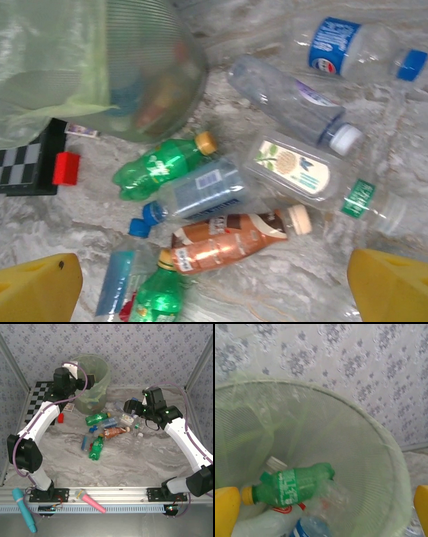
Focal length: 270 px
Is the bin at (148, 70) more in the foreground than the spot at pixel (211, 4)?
Yes.

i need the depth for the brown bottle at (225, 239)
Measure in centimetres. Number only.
30.4

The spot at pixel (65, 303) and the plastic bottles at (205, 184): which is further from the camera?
plastic bottles at (205, 184)

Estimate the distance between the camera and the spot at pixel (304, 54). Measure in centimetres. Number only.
33.3

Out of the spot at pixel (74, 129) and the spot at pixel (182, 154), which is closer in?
spot at pixel (182, 154)

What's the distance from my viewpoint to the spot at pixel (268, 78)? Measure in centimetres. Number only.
32.9

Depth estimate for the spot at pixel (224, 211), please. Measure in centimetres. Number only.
35.1

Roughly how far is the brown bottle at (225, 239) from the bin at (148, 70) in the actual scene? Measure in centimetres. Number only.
21.4

